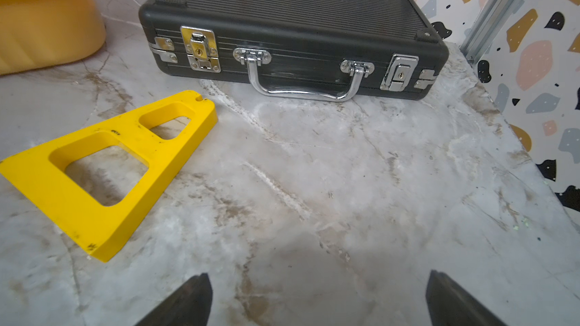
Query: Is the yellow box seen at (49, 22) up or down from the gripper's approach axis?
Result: Up
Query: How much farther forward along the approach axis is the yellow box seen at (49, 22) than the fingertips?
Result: 15.9cm
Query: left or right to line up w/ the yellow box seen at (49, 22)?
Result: Left
